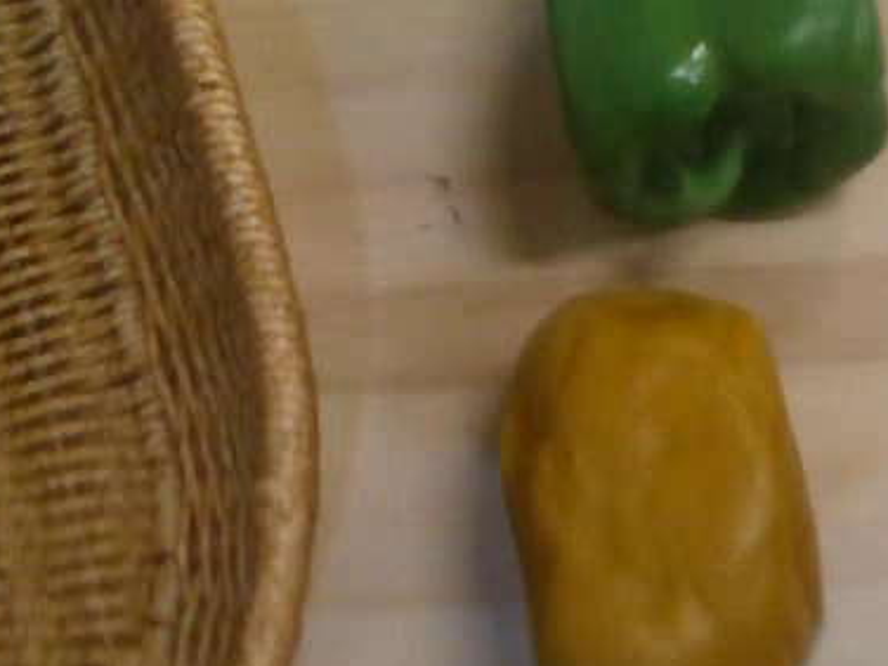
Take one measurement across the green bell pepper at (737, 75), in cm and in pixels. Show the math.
True span ≈ 6.4 cm
Edge pixels: (558, 75), (886, 75)
Apparent span = 886 − 558 = 328 px
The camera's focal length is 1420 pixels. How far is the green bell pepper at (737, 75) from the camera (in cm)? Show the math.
Distance = focal length × true span / apparent span = 1420 × 6.4 / 328 = 27.7 cm
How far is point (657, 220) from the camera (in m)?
0.307
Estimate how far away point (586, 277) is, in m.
0.319
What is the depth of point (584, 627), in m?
0.259
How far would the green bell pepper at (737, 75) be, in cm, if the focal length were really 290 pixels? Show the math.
Distance = focal length × true span / apparent span = 290 × 6.4 / 328 = 5.7 cm
